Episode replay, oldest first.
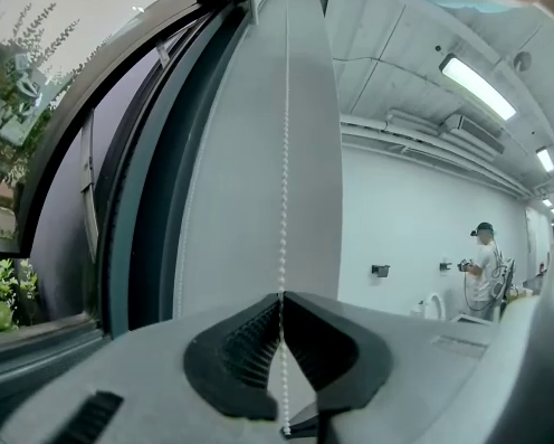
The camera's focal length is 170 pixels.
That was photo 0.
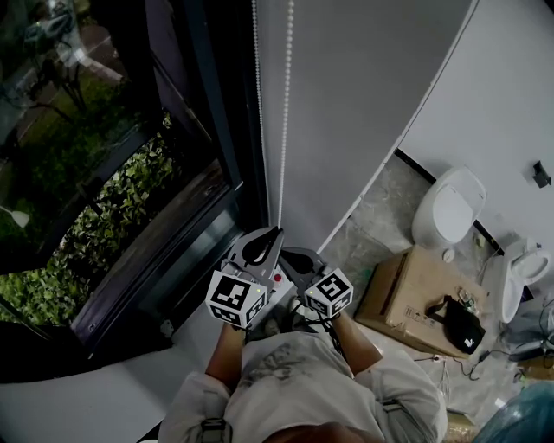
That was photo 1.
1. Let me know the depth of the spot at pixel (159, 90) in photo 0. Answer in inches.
The spot at pixel (159, 90) in photo 0 sits about 6.6 inches away.
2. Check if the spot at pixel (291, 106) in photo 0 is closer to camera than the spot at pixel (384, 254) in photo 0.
Yes
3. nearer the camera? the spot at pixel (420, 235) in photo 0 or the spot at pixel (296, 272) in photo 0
That's the spot at pixel (296, 272) in photo 0.
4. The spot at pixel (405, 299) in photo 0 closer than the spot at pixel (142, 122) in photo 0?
No
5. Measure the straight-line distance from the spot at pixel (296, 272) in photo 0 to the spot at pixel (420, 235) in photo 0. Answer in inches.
approx 91.5 inches
